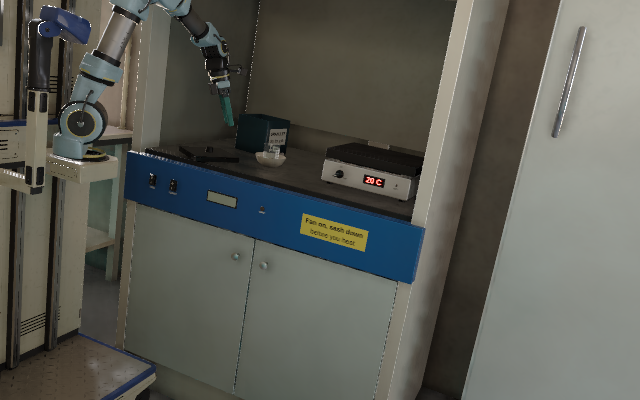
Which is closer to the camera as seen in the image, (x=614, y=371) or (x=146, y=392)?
(x=614, y=371)

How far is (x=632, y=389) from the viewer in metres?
1.45

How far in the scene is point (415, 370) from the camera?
80.64 inches

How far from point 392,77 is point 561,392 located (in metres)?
1.19

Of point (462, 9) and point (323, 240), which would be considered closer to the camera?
point (462, 9)

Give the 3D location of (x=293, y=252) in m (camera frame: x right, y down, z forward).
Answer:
(-0.078, 0.155, 1.690)

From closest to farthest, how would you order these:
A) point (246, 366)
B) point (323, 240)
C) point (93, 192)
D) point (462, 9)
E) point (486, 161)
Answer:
1. point (462, 9)
2. point (323, 240)
3. point (246, 366)
4. point (486, 161)
5. point (93, 192)

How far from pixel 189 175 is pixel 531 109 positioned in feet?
3.93

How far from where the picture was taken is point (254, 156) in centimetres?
203.2

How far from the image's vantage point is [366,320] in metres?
1.63

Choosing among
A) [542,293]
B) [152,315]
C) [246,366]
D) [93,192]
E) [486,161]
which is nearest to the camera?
[542,293]

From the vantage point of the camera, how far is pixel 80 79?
1.49 metres

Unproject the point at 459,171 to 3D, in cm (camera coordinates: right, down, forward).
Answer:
(45.3, -9.3, 185.8)

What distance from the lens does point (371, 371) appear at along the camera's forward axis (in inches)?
65.04

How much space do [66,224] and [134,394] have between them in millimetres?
579

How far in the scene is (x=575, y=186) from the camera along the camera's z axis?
1423 mm

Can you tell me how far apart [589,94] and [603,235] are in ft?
1.14

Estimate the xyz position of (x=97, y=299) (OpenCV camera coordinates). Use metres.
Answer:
(-1.018, 0.455, 2.618)

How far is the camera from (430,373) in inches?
91.37

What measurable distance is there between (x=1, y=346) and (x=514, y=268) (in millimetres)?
1492

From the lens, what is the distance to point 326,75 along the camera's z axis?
220.7 centimetres

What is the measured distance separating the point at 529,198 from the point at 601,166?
0.18m

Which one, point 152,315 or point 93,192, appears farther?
point 93,192
